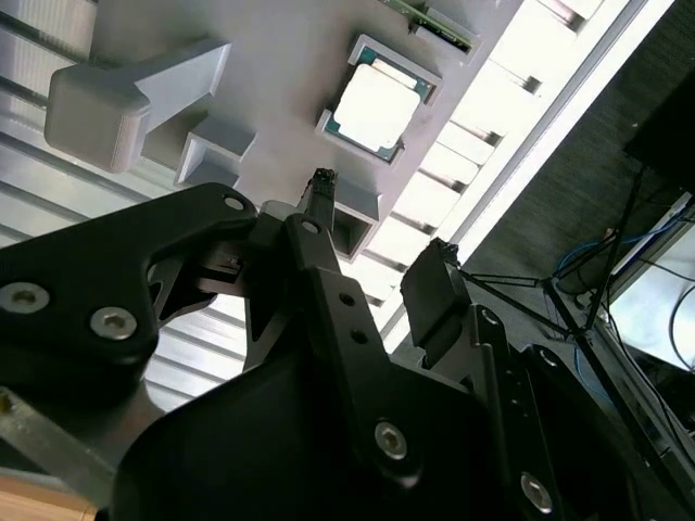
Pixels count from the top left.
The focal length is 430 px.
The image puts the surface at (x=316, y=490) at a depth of 2 inches.
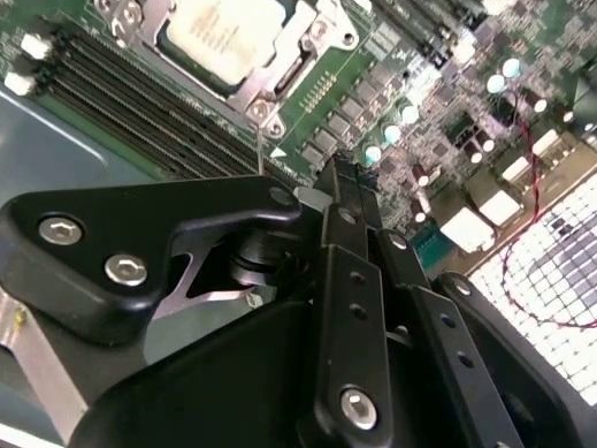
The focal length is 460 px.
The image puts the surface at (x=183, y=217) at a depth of 4 inches.
